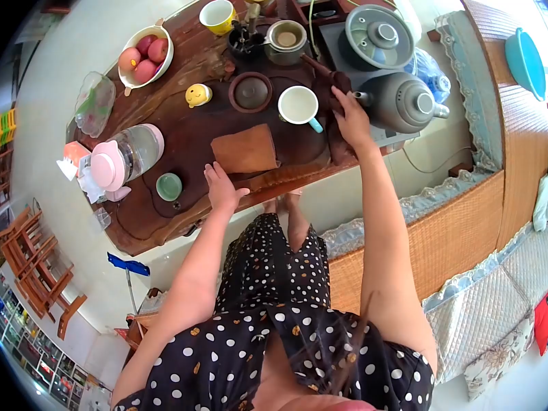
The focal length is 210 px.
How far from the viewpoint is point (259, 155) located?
51.0 cm

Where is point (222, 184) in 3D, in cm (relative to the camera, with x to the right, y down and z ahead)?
(-12.8, -5.2, 50.7)

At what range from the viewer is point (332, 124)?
489 mm

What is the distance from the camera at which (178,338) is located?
0.189 m

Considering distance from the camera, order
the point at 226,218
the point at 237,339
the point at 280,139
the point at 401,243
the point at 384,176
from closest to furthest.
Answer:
1. the point at 237,339
2. the point at 401,243
3. the point at 384,176
4. the point at 226,218
5. the point at 280,139

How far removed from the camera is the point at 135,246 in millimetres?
700

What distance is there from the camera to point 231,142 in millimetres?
514

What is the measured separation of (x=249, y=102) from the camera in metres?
0.420

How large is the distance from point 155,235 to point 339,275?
28.36 inches

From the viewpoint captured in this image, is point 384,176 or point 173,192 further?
point 173,192

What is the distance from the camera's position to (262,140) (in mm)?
503

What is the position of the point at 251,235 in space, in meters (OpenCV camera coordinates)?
(-0.081, 0.106, 0.744)

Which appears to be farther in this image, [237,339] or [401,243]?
[401,243]

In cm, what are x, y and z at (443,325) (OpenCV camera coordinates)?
(91.4, 66.4, 72.2)

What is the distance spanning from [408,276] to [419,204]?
2.632 ft

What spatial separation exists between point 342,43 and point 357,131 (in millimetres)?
271

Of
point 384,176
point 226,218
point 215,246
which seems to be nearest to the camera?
point 384,176

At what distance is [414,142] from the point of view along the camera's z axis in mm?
903

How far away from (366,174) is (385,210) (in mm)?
89

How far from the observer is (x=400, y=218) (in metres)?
0.305

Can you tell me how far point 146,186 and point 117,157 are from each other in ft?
0.854

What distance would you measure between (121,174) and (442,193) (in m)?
1.237

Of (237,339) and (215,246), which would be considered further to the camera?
(215,246)
